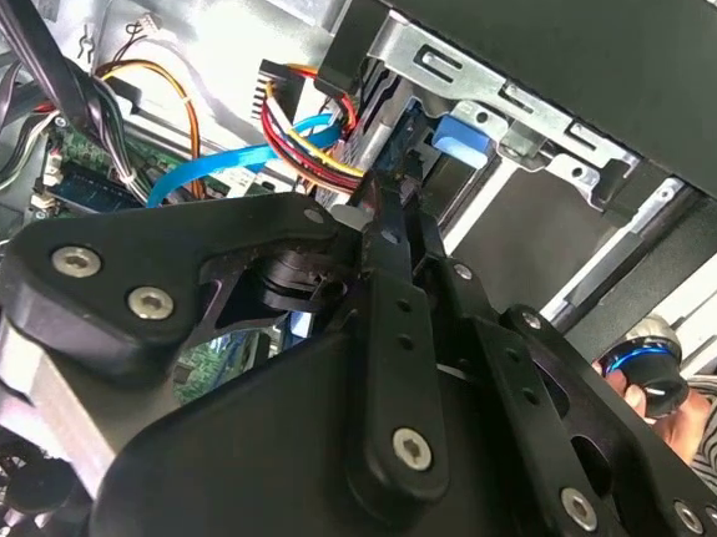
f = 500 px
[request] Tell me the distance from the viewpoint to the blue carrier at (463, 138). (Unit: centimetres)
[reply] The depth is 14 cm.
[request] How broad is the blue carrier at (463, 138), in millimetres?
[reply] Maybe 10 mm.
